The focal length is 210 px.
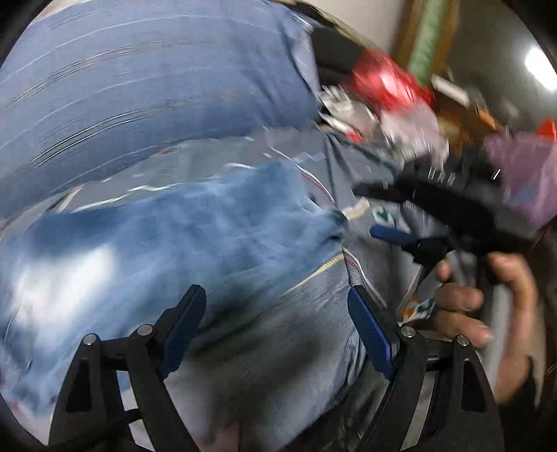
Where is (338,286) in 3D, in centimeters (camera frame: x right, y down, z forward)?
(6.6, 6.1, 21.7)

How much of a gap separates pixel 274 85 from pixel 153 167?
0.374 metres

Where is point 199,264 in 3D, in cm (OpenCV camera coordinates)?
(-7.5, 3.5, 19.6)

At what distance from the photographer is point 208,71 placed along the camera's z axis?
352 mm

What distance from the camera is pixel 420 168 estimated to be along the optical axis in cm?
14.8

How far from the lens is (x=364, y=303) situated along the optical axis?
0.092 m

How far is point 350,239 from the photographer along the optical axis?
0.871 feet

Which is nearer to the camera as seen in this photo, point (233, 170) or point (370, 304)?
point (370, 304)

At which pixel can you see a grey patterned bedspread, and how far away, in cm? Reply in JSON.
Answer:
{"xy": [306, 319], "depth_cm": 18.9}

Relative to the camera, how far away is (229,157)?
0.353m

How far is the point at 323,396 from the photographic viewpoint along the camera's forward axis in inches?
5.49

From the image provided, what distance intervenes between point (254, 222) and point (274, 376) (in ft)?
0.542

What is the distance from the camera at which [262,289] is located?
7.62 inches

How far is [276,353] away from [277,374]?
20mm

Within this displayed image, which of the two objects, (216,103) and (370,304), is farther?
(216,103)

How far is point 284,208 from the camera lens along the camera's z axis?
271 millimetres

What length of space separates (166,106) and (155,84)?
2.24 inches

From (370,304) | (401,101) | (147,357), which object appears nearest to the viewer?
(147,357)
